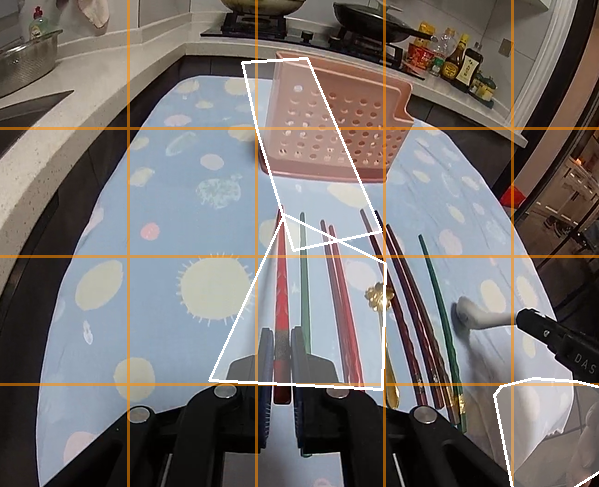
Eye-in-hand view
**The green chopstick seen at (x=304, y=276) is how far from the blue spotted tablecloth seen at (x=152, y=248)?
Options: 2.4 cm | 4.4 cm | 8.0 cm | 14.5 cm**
14.5 cm

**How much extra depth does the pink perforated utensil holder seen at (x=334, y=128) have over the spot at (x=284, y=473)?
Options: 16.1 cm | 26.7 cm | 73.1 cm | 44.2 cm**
16.1 cm

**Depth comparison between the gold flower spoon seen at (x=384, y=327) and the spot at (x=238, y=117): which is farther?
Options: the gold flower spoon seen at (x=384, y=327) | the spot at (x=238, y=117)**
the spot at (x=238, y=117)

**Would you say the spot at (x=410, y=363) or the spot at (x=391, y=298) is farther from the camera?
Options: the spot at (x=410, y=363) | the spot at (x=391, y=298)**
the spot at (x=391, y=298)

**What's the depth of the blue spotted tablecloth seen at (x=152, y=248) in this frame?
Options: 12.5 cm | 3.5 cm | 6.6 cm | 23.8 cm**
23.8 cm

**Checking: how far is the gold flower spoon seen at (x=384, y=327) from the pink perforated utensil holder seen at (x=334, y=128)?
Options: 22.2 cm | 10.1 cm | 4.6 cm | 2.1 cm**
22.2 cm

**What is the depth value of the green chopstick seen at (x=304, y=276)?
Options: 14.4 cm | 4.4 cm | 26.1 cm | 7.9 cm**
26.1 cm

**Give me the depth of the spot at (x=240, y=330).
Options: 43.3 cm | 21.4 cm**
21.4 cm

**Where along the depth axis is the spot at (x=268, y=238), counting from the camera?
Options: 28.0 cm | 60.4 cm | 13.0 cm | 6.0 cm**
28.0 cm

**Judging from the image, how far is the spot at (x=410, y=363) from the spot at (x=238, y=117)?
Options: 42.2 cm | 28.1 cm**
42.2 cm

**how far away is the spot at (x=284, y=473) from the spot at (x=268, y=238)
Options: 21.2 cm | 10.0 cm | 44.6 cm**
21.2 cm

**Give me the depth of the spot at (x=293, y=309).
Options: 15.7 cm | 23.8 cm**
23.8 cm

